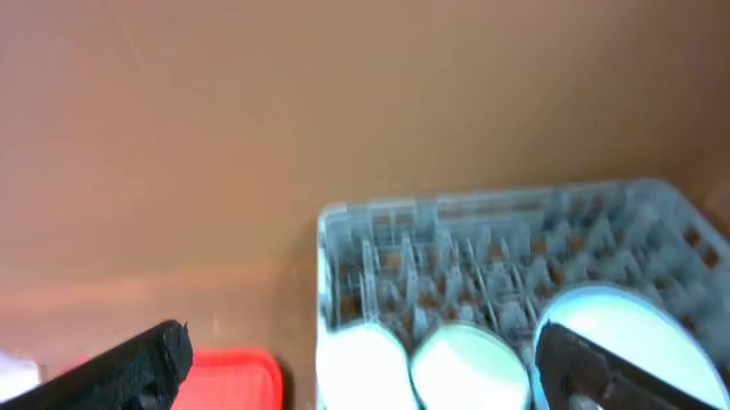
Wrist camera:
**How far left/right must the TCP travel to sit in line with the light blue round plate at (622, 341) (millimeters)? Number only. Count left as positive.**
-237

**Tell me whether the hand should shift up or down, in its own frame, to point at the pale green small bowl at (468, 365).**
down

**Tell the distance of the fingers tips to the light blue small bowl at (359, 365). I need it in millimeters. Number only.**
285

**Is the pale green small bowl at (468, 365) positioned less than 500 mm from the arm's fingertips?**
Yes

